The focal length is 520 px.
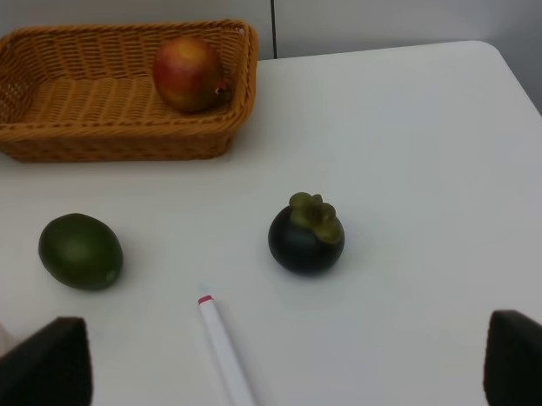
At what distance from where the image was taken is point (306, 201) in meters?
0.41

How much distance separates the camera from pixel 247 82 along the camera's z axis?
0.51 meters

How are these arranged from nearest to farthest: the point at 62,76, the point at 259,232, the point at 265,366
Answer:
the point at 265,366 < the point at 259,232 < the point at 62,76

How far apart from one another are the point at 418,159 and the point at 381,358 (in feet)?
0.71

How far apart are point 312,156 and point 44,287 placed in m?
0.28

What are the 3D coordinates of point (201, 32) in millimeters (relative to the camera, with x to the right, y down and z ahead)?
(-78, -192, 594)

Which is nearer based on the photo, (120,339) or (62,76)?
(120,339)

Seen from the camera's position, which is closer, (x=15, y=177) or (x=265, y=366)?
(x=265, y=366)

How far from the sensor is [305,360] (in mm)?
388

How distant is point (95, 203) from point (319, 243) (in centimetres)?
23.4

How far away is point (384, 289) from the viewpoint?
42.4cm

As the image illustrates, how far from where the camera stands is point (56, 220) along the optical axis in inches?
16.73

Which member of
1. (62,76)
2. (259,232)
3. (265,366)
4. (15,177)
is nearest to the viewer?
(265,366)

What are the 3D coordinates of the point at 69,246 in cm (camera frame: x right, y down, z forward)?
(-15.5, 3.3, 40.5)

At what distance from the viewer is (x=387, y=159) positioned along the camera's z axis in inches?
20.57

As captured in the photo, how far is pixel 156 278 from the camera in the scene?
445mm

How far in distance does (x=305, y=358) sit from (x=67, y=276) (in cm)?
19.4

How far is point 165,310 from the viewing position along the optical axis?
16.67 inches

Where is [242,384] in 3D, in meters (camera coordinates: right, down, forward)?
(-0.020, 0.126, 0.363)

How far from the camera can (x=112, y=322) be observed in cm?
41.9

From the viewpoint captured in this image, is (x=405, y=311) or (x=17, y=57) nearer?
(x=405, y=311)

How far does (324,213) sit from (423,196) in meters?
0.13
